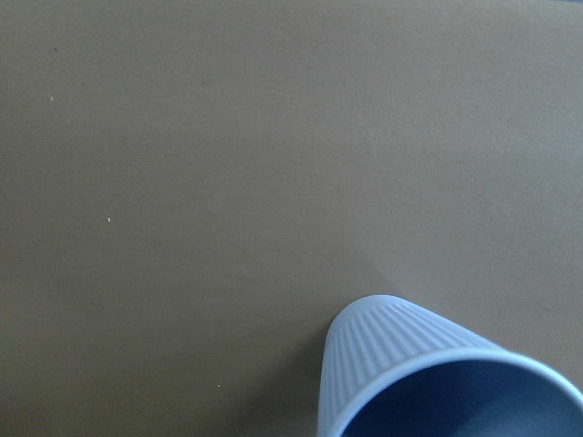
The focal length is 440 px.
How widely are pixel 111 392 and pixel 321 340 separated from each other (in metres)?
0.110

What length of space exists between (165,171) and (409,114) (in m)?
0.123

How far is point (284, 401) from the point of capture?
0.225 meters

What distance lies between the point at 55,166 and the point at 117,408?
12.5 centimetres

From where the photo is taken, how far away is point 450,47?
0.705 feet

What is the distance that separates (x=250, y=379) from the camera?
224 mm

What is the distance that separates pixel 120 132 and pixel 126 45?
0.136 feet

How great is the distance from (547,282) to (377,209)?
0.096m

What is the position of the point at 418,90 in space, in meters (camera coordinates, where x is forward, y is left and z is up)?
(0.216, -0.062, 0.063)

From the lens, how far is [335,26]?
0.213m

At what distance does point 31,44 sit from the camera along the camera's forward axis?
0.691 feet

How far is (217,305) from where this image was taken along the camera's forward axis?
22.1 cm

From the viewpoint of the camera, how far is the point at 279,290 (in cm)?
22.1

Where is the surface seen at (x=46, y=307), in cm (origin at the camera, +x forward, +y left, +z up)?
(21.9, 12.2, -4.4)

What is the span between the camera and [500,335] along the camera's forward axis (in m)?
0.225

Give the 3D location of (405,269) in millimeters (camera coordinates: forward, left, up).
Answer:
(222, -58, -26)

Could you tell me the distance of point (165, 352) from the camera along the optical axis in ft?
0.728

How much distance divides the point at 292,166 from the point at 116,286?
0.106 metres
